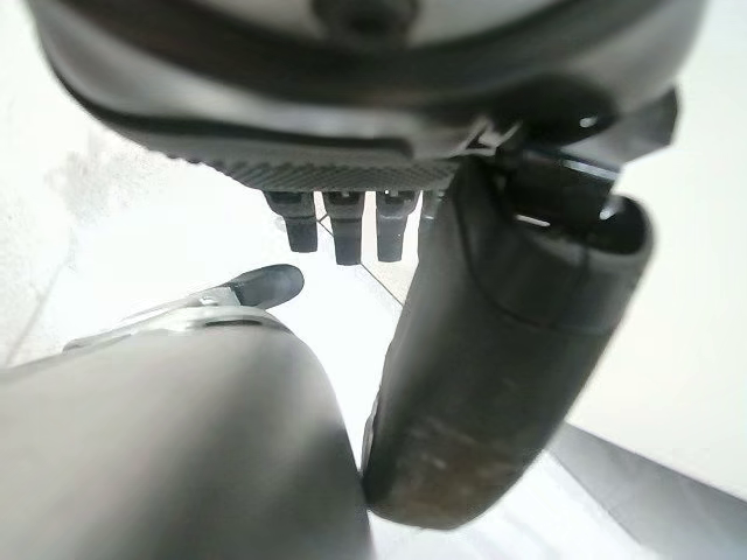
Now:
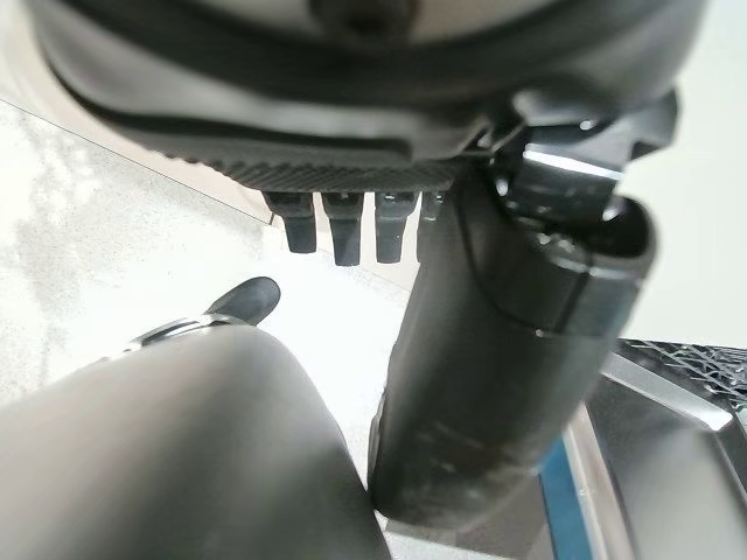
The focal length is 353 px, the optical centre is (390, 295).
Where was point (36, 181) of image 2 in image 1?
hidden
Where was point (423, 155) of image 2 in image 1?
on the gripper
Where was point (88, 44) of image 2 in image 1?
on the gripper
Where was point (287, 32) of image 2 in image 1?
on the gripper
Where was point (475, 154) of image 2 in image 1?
on the gripper
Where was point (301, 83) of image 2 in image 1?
on the gripper
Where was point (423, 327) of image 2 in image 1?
on the gripper
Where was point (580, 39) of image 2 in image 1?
on the gripper
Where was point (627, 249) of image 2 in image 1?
on the gripper
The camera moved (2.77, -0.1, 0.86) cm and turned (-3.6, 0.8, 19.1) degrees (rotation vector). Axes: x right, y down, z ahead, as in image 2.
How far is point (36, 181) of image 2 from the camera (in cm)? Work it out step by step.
Same point in image 1: hidden, so can't triangulate
Depth: about 52.0 cm
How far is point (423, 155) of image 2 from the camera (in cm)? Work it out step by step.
Same point in image 1: it moves with the camera, so can't triangulate
Depth: about 5.8 cm
